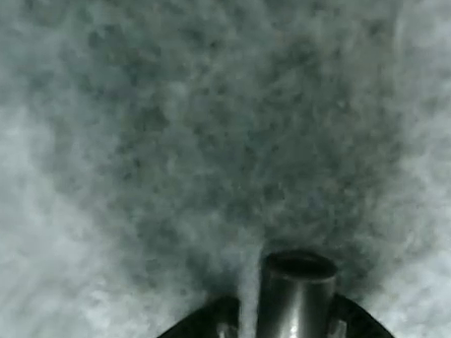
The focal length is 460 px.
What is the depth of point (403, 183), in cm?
11.6
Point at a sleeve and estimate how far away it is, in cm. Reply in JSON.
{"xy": [290, 322], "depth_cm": 10.2}
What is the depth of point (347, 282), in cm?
12.2
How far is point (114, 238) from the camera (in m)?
0.10
